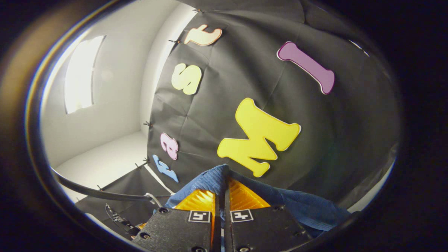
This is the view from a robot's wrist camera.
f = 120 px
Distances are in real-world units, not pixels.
A straight line from the spot at pixel <296, 144> to the spot at pixel <178, 185> would be 0.935 m long.
The nearer to the camera, of the spot at pixel <262, 126> and the spot at pixel <200, 74>, is the spot at pixel <262, 126>.
The distance from the camera to the spot at pixel <178, 185> is 0.855 m.
The direct distance between the spot at pixel <268, 80> and the spot at pixel <200, 74> works out to 0.352 m.
The estimated depth of the spot at pixel <144, 68> from the camera is 1.492 m.
The spot at pixel <160, 127> sits 0.831 m from the camera.
